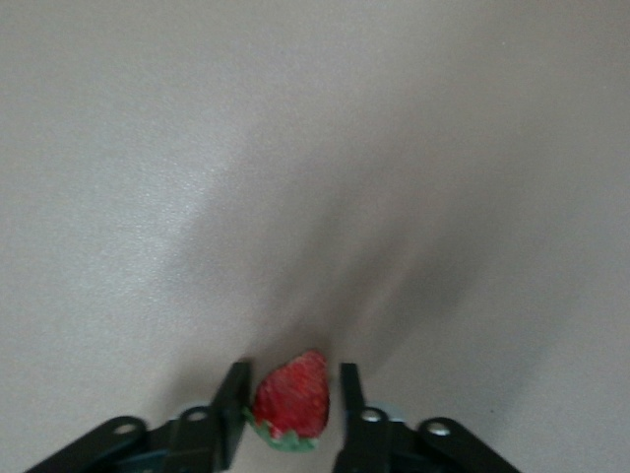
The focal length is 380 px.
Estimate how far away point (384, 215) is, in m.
0.162
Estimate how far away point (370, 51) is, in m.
0.159
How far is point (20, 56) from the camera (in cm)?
14.2
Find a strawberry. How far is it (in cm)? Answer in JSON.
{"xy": [287, 414], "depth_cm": 13.1}
